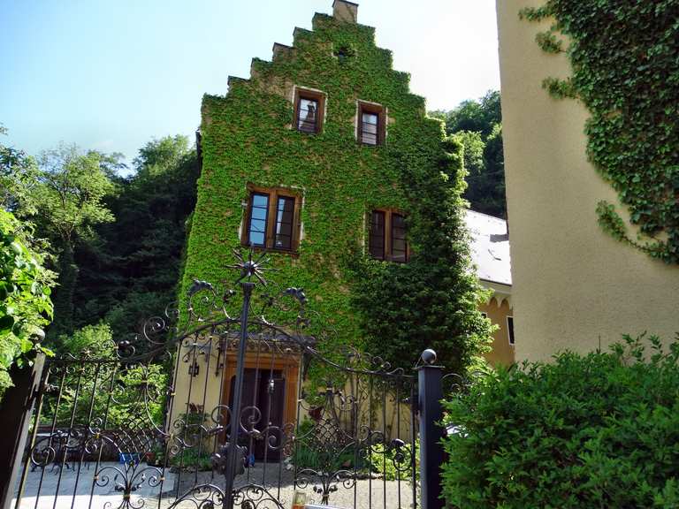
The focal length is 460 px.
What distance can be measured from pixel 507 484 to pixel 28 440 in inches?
192

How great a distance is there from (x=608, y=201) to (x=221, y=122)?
9273mm

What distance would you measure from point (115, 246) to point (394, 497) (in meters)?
24.2

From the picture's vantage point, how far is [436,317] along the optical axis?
10.6 m

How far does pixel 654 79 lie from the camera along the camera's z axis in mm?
4254

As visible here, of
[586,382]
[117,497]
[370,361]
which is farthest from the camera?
[370,361]

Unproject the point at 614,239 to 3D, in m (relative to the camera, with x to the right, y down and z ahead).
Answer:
(2.60, -0.15, 4.38)

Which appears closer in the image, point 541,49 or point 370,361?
point 541,49

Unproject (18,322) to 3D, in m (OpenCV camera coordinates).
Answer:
(-2.50, 0.53, 3.61)

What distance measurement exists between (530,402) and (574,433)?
0.85 feet

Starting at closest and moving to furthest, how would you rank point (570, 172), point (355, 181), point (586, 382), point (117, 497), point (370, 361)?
point (586, 382), point (570, 172), point (117, 497), point (370, 361), point (355, 181)

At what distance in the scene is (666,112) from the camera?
4125mm

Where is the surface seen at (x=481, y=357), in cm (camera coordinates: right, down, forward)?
(343, 249, 1118)

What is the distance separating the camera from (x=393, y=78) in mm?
13438

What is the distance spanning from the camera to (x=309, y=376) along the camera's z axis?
9.92 m

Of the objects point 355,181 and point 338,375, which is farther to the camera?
point 355,181

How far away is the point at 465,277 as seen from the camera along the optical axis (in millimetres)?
11266

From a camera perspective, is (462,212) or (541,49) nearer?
(541,49)

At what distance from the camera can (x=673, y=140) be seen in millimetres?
4055

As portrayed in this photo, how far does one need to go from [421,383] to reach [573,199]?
2.49 metres

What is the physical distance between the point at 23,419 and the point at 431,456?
365 centimetres

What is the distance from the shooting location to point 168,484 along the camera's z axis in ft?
23.8

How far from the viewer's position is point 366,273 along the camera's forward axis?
1109 cm
